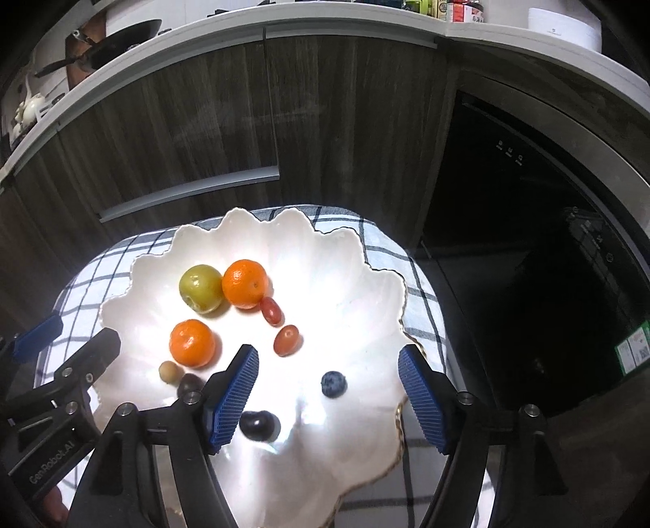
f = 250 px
pixel [362, 103] compared to pixel [364, 478], nearer	pixel [364, 478]
which farther pixel [268, 480] or pixel [241, 397]	pixel [268, 480]
pixel [489, 362] observed depth (metres)	0.458
